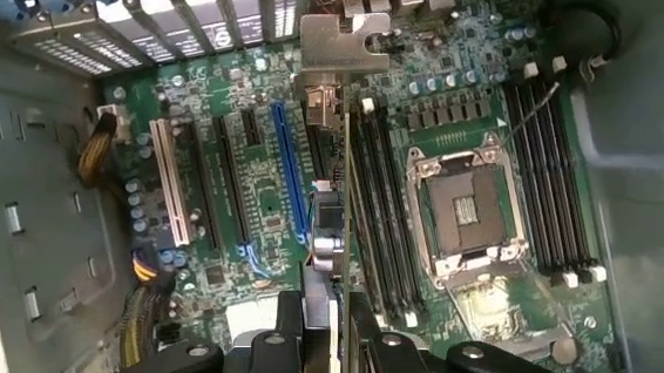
Input: Starting from the middle of the photo, should the arm slide left or right to touch the CPU socket?
Output: right
Input: After spinning the image half a turn, is the CPU socket on the left-hand side?
Output: yes
